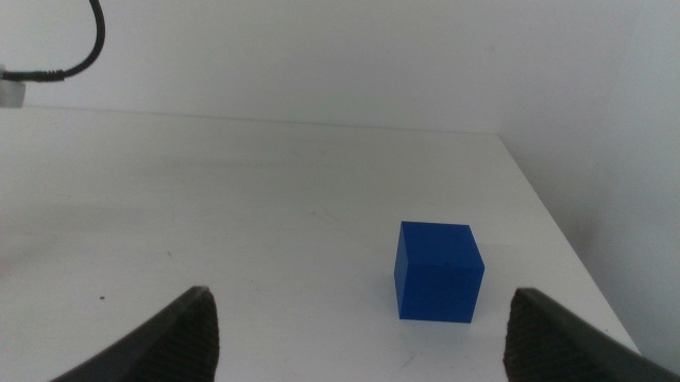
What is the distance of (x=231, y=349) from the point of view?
1.019 ft

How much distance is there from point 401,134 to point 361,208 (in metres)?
0.205

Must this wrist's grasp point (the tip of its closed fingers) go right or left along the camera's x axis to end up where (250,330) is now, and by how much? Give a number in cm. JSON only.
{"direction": "left", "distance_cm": 6.7}

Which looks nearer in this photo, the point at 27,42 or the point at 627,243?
the point at 627,243

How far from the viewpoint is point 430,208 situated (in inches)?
18.91

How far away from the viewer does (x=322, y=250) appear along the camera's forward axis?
0.407 m

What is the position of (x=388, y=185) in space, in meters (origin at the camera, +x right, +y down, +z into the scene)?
(0.052, -0.005, 0.518)

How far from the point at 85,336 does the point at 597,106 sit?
63.6 centimetres

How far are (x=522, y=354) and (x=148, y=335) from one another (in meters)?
0.080

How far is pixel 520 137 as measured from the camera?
0.662 meters

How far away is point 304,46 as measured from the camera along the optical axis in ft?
1.989

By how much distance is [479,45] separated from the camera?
60.3cm

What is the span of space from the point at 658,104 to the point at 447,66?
238 millimetres

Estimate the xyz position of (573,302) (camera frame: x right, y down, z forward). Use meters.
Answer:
(0.177, 0.086, 0.368)

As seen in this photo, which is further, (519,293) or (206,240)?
(206,240)

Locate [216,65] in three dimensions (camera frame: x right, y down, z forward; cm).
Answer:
(-15.9, -16.1, 61.9)

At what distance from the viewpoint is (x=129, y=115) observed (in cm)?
62.3

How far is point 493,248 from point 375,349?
0.165m

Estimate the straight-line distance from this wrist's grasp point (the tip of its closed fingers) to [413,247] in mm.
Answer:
216

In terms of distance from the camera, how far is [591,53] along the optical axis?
1.988ft

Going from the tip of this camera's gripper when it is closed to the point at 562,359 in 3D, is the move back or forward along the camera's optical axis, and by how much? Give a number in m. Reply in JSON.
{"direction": "back", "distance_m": 0.025}

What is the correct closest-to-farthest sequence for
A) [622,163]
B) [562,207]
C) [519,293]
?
[519,293]
[622,163]
[562,207]

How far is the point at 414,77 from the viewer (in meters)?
0.624

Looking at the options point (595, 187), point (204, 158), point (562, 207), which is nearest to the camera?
point (204, 158)

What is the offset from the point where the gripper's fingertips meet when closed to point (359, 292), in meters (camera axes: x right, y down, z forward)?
(0.008, 0.046, 0.248)

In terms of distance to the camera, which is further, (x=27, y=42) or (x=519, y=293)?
(x=27, y=42)

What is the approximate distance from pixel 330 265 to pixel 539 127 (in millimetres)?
409
